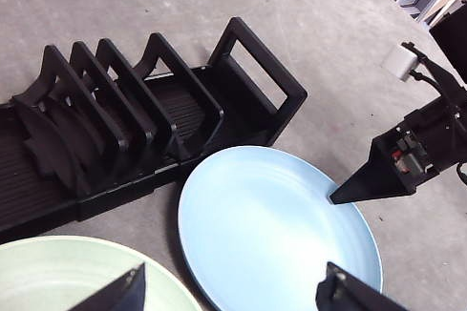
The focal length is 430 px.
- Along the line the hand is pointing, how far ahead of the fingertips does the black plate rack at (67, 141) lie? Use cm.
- ~23.5 centimeters
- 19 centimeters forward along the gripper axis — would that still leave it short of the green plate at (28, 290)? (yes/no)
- no
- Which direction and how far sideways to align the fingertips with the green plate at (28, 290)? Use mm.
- 137 millimeters to the left
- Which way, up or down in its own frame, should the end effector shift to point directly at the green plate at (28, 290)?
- down
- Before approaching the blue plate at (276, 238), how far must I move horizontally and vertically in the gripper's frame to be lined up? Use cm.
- 3.7 centimeters to the right, then 11.2 centimeters down
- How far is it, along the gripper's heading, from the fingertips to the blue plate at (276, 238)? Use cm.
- ~25.7 centimeters
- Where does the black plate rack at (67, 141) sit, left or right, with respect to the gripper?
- left
